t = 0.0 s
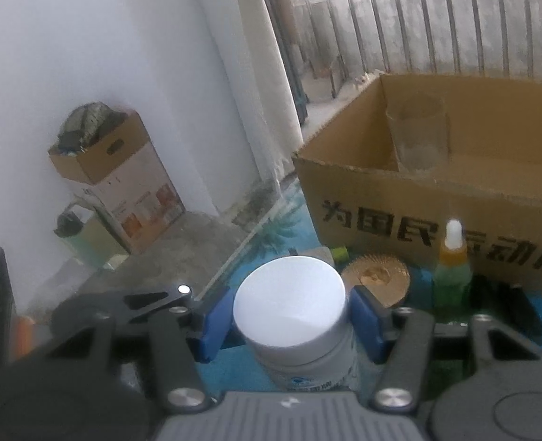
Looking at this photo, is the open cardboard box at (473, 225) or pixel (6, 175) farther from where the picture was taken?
pixel (6, 175)
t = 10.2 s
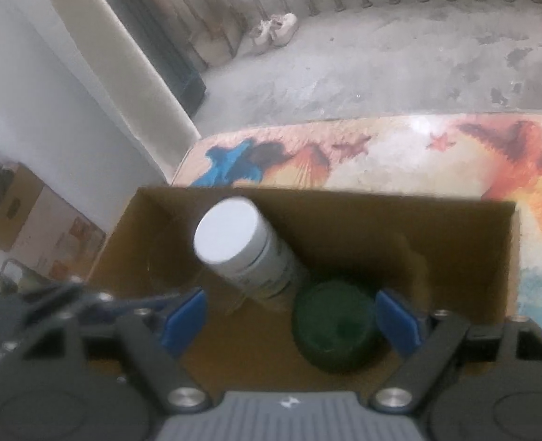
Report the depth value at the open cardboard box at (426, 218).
approx. 21 cm
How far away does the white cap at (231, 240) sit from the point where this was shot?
approx. 25 cm
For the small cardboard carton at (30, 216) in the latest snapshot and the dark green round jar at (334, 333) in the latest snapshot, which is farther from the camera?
the small cardboard carton
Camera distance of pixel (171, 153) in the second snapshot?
approx. 130 cm
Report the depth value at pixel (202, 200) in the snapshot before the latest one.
approx. 147 cm
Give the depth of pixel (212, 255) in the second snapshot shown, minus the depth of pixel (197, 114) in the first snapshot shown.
-102 cm
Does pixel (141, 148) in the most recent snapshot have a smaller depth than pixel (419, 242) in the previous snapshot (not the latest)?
no
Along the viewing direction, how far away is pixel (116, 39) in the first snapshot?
approx. 107 cm
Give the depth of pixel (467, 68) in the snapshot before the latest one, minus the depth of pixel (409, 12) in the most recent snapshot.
25 cm
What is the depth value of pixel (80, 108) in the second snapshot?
approx. 105 cm
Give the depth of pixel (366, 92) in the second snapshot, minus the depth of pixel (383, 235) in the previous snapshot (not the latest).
109 cm
